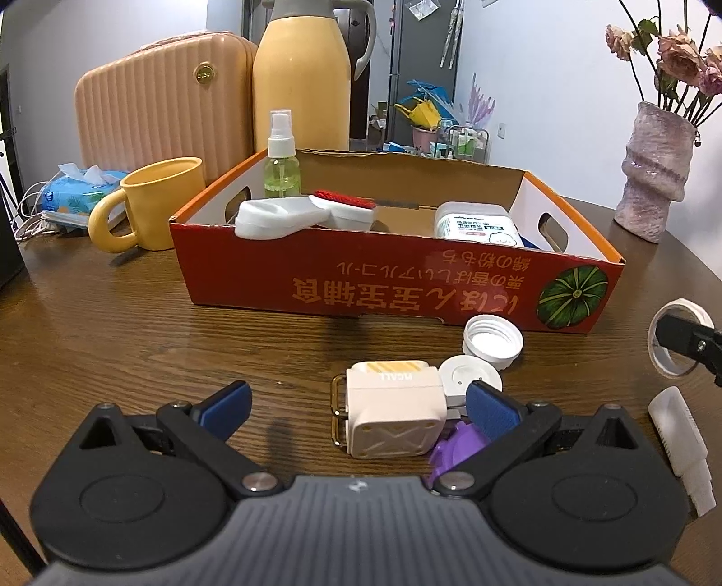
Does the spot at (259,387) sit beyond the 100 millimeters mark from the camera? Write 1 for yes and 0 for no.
1
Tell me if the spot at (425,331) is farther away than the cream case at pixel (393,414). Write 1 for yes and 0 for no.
1
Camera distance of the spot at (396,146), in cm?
It's 266.1 centimeters away.
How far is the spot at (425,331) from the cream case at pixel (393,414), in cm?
About 10.6 centimeters.
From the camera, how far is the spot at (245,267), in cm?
21.2 centimeters or so.
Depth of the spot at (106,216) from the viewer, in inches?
Maybe 10.1 inches.
